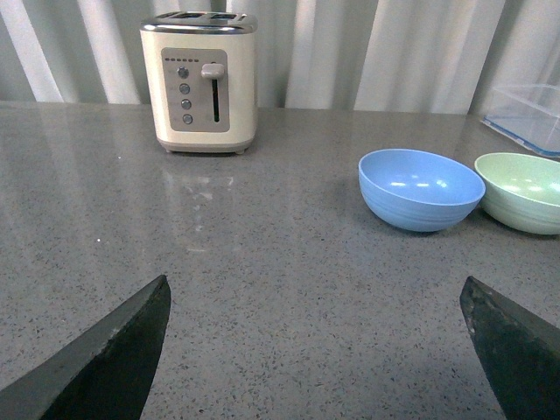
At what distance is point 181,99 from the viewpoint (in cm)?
47.7

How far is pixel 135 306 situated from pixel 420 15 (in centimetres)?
79.9

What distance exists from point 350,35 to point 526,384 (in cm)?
75.5

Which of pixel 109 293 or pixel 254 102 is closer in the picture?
pixel 109 293

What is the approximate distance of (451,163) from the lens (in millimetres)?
419

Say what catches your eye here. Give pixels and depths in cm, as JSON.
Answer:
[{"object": "blue bowl", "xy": [420, 187], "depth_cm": 44.2}]

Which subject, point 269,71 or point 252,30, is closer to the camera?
point 252,30

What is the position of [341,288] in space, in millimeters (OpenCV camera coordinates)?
(55, 65, 310)

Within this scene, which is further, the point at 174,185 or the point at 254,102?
the point at 254,102

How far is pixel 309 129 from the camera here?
676 millimetres

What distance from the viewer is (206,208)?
0.416 metres

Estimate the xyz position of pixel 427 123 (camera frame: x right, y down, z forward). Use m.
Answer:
(0.312, -0.193, 0.733)

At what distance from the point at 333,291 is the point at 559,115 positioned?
55.3 cm

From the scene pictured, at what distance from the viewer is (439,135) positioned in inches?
26.67

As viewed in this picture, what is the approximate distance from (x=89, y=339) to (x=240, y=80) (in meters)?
0.451

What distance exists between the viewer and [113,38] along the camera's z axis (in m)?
0.684

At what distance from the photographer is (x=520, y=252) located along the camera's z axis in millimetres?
364

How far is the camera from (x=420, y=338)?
26.7cm
